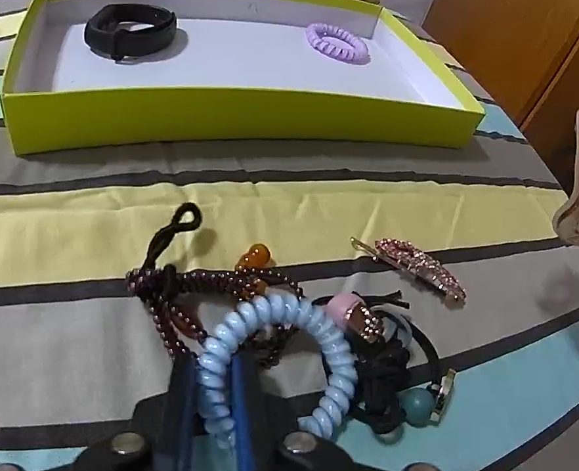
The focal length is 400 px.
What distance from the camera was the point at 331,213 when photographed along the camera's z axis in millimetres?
185

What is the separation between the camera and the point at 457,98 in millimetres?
260

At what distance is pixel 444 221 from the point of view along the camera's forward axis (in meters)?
0.209

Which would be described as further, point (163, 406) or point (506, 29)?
point (506, 29)

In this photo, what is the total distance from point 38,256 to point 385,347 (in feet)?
0.429

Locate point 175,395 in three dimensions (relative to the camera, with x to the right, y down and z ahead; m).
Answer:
(-0.028, 0.040, 0.093)

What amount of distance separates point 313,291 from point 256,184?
57mm

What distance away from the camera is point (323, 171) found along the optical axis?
20.1 centimetres

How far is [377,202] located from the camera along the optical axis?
0.200m

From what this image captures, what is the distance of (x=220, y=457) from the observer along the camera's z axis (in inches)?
4.35

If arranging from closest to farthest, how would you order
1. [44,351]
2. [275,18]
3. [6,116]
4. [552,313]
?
[44,351]
[6,116]
[552,313]
[275,18]

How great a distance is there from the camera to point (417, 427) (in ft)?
0.449

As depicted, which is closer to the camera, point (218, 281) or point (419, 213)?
point (218, 281)

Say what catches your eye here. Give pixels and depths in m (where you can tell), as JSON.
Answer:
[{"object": "dark beaded bracelet", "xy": [198, 288]}, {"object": "light blue spiral hair tie", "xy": [270, 334]}, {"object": "pink rhinestone clip", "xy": [421, 265], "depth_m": 0.175}, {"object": "lime-green box", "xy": [237, 123], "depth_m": 0.185}, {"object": "purple spiral hair tie", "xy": [337, 43]}, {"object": "black band", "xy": [130, 31]}]

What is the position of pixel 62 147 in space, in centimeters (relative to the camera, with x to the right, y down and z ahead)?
(-10.1, -4.2, 15.9)

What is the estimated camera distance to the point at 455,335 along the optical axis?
167 millimetres

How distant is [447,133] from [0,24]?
327 millimetres

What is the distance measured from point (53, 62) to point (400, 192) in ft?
0.701
